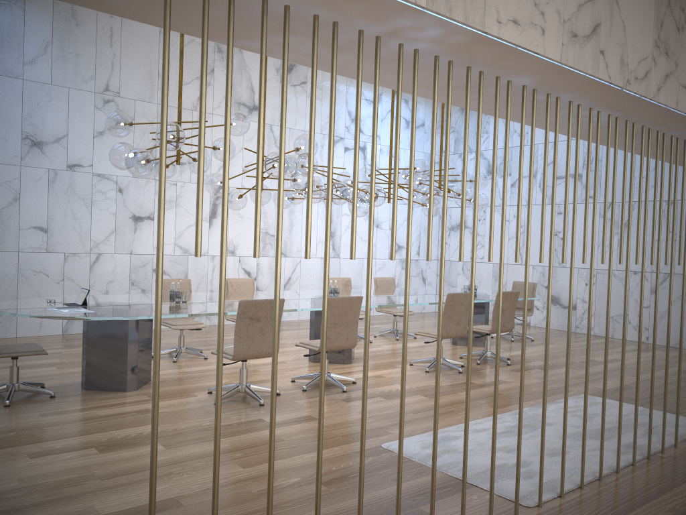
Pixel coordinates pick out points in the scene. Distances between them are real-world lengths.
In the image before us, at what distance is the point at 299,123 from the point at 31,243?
5290mm

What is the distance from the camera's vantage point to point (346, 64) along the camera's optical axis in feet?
10.5

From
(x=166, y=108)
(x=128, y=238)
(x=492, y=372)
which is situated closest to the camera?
(x=166, y=108)

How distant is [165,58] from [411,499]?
9.40 feet

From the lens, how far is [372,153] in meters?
2.62

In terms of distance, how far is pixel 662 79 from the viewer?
3.76 m

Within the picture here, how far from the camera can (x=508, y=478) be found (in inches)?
156

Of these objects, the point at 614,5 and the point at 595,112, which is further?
the point at 595,112

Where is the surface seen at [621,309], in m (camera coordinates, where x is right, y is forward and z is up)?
(5.07, 10.83, -0.95)

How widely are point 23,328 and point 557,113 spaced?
321 inches

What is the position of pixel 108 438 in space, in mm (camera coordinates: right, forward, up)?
(-1775, 4504, -1369)

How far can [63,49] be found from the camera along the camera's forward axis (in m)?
8.92

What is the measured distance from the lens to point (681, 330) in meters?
4.75

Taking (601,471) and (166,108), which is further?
(601,471)

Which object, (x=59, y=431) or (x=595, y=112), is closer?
(x=595, y=112)

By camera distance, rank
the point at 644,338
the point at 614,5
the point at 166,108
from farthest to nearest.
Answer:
the point at 644,338 > the point at 614,5 > the point at 166,108

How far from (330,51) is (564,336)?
9.21m

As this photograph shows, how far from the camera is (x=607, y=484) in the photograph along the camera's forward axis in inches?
156

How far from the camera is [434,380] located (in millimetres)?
6884

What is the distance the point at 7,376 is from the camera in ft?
20.7

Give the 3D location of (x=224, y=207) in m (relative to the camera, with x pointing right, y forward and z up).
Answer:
(-0.43, 2.17, 0.18)

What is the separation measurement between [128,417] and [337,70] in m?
3.46

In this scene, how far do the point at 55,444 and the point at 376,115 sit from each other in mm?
3451
